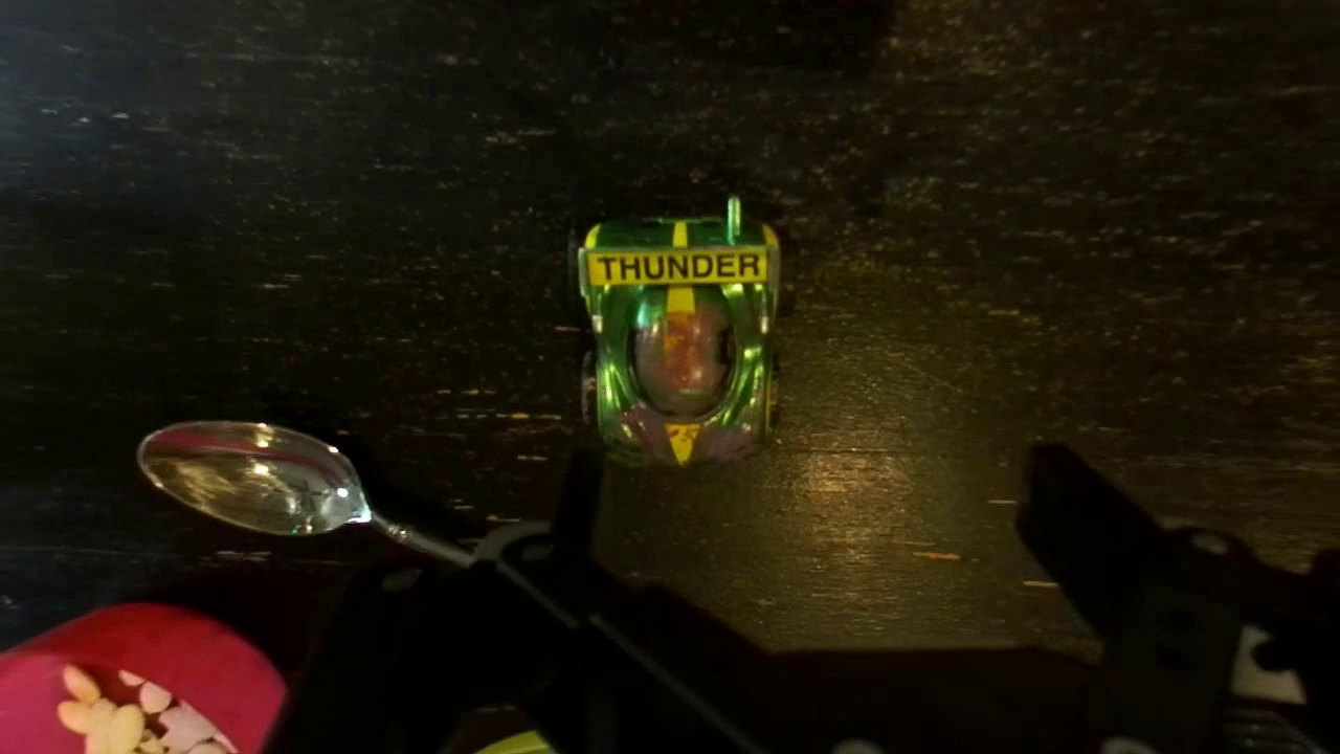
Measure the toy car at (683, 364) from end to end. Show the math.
Physical size ~ 7.0 cm
Endpoints: (673, 218), (691, 462)
Apparent size = sqrt((691 - 673)**2 + (462 - 218)**2) = 245 px
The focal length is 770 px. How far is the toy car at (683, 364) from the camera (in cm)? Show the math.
Depth = focal length * physical size / apparent size = 770 * 7.0 / 245 = 22.0 cm
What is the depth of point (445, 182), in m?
0.237
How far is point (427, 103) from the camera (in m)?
0.230
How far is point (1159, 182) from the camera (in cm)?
23.1
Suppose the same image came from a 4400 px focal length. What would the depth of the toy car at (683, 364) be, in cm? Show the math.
Depth = focal length * physical size / apparent size = 4400 * 7.0 / 245 = 125.7 cm
